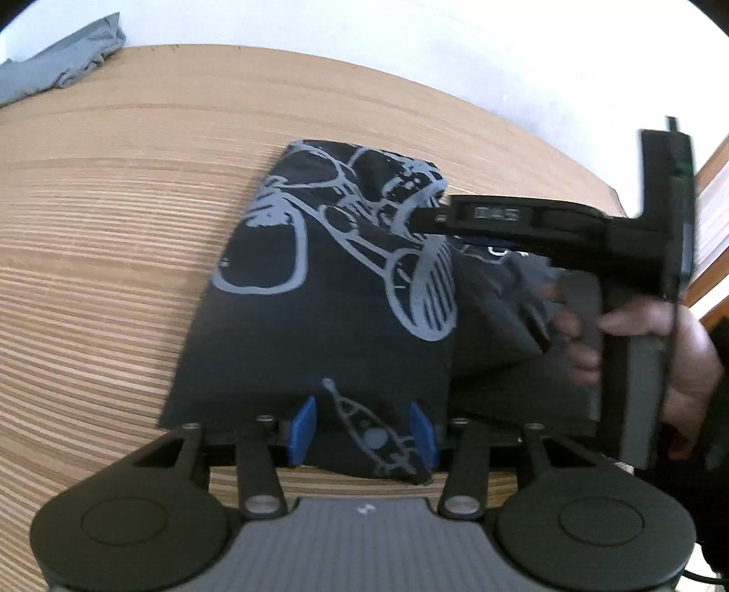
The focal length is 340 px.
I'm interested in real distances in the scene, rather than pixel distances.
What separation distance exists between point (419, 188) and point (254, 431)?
0.265 meters

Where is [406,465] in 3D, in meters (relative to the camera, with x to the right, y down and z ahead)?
(0.020, 0.075, 0.173)

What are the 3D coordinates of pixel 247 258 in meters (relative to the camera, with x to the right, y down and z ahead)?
(-0.074, -0.041, 0.196)

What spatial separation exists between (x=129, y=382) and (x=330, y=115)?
39.3 centimetres

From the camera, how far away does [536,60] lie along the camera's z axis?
0.480m

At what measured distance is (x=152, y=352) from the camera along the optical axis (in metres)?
0.173

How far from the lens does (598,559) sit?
37mm

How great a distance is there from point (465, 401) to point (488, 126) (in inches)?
23.58

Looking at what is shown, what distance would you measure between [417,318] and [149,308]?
0.172 metres

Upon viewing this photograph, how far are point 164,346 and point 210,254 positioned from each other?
3.02 inches

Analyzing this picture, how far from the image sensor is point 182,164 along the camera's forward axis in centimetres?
25.7

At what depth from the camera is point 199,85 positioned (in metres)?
0.348

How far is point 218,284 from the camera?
183 millimetres

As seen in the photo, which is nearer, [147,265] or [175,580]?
[175,580]

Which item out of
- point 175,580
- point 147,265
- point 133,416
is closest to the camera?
point 175,580

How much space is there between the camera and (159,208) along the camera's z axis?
0.224 meters

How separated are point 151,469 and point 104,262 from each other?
200 millimetres

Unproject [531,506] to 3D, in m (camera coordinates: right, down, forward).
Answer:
(0.032, 0.035, 0.055)

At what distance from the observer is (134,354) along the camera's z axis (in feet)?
0.550

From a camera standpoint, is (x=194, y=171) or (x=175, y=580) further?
(x=194, y=171)

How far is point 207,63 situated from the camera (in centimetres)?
39.1

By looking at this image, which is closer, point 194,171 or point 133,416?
point 133,416

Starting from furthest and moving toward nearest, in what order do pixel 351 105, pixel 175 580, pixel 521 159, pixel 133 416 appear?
1. pixel 521 159
2. pixel 351 105
3. pixel 133 416
4. pixel 175 580
